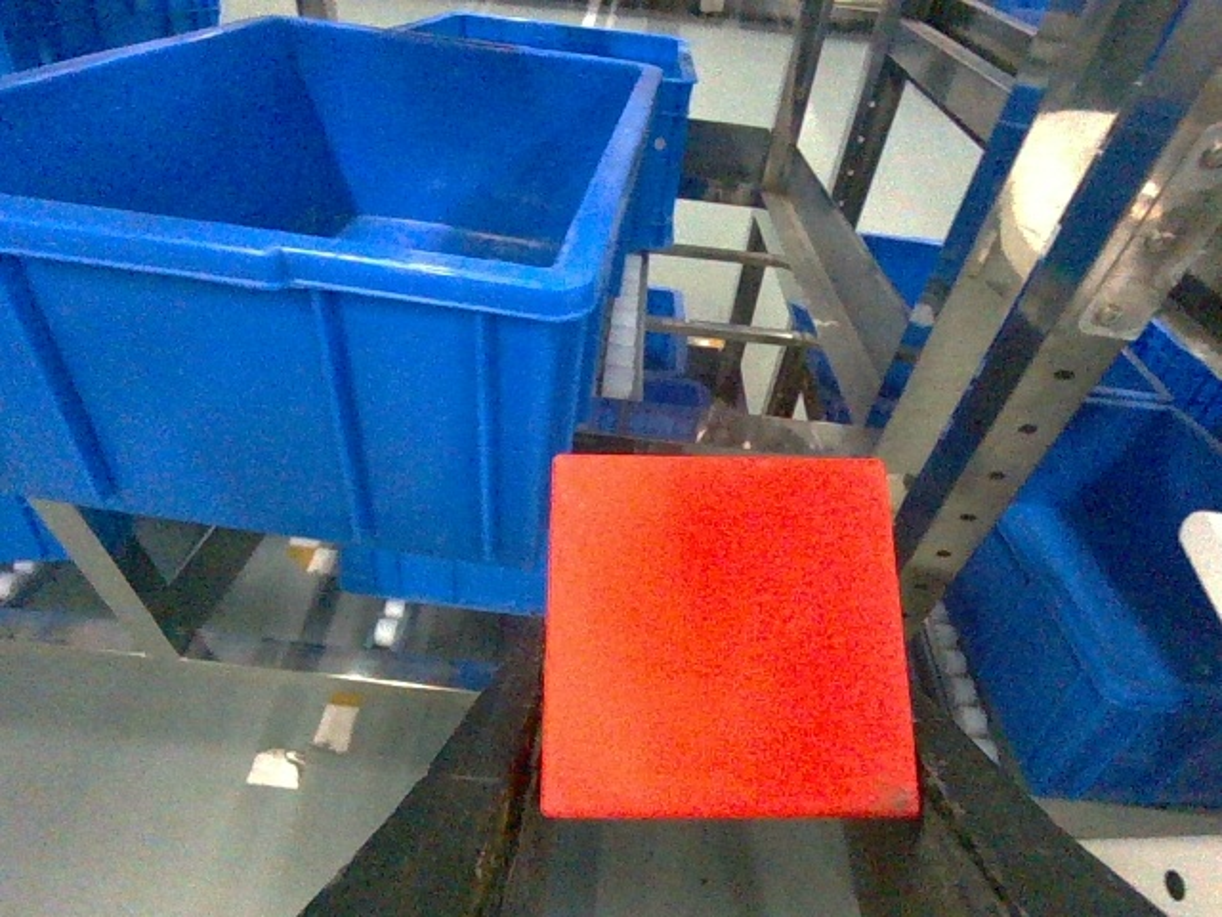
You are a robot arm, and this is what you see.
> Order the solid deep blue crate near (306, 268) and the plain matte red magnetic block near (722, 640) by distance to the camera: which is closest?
the plain matte red magnetic block
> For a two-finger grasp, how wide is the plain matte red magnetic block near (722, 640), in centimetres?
3.4 centimetres
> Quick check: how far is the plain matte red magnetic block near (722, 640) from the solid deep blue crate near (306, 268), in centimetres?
25.4 centimetres
